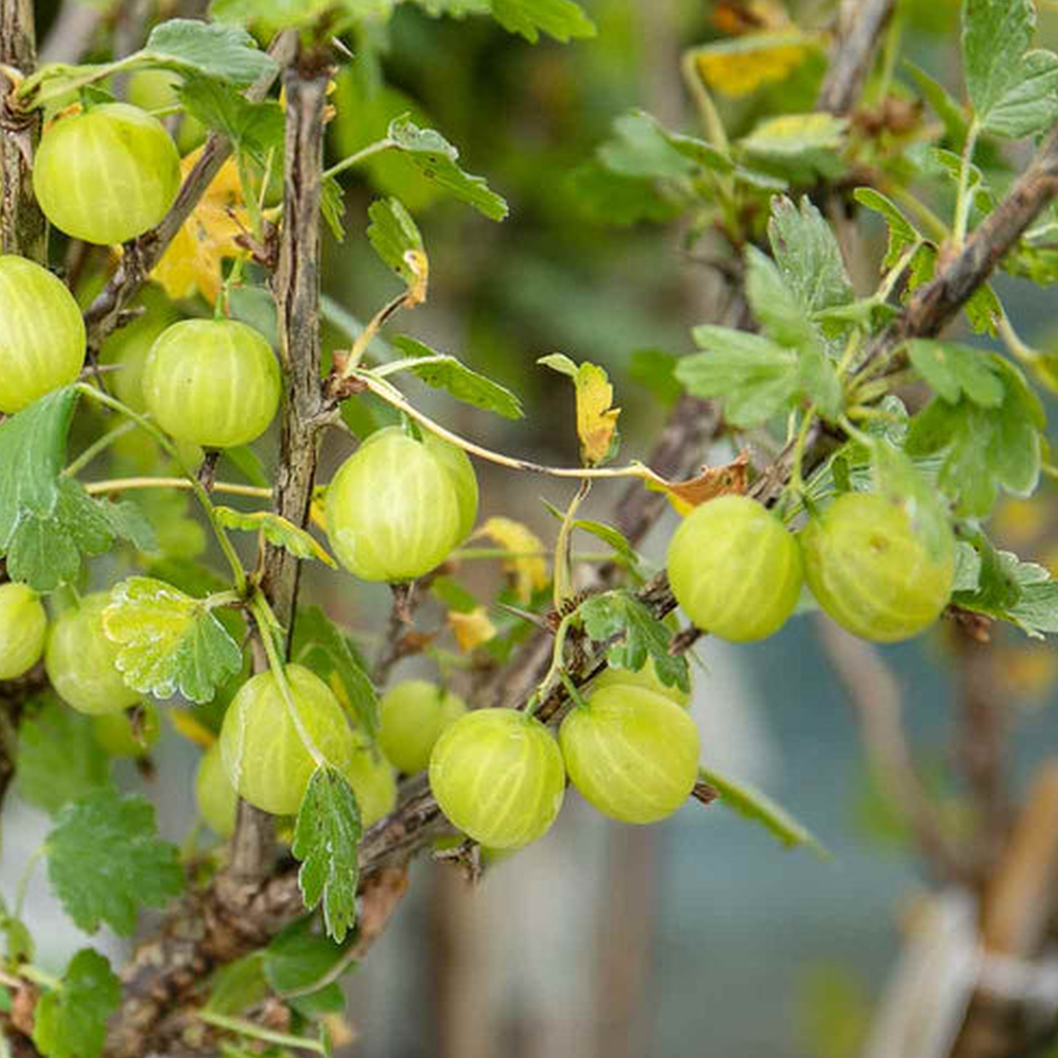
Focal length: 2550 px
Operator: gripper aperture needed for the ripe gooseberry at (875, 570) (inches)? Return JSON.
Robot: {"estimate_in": 0.9}
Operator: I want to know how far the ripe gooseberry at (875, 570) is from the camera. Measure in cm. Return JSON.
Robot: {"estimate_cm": 35.8}
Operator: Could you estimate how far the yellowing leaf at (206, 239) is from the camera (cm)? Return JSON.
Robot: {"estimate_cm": 40.7}
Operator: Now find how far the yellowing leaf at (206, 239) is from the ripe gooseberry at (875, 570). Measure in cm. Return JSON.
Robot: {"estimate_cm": 11.7}
